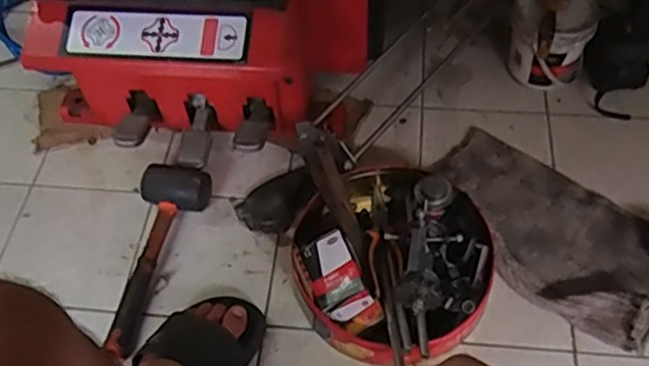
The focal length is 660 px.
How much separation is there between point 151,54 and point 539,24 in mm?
552

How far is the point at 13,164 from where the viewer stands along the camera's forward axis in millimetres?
1037

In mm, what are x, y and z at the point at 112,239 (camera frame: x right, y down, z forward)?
(-304, 81, 947)

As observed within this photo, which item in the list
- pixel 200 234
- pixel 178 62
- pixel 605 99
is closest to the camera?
pixel 178 62

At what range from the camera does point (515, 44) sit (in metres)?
1.07

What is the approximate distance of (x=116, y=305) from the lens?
0.88m

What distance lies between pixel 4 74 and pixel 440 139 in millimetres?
755

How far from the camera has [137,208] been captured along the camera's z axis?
968mm

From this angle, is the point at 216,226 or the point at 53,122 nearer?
the point at 216,226

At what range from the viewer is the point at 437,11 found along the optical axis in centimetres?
106.4

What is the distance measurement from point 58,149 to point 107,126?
0.288 feet

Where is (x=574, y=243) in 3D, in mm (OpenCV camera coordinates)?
(342, 84, 912)

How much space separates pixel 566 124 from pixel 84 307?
766 millimetres

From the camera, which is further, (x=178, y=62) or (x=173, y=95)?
(x=173, y=95)

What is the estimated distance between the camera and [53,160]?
104.6 cm

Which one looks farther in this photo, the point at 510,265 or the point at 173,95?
the point at 173,95

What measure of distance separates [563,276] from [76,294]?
0.66 meters

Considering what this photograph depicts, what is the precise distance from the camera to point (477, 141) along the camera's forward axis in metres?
1.00

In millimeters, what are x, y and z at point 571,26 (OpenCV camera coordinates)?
(363, -230, 987)

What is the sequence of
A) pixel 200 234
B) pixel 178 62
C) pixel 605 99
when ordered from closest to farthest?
1. pixel 178 62
2. pixel 200 234
3. pixel 605 99

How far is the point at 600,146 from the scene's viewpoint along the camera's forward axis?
1023mm

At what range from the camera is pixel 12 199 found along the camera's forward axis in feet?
3.37

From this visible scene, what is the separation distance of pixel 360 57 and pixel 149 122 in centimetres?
34.1
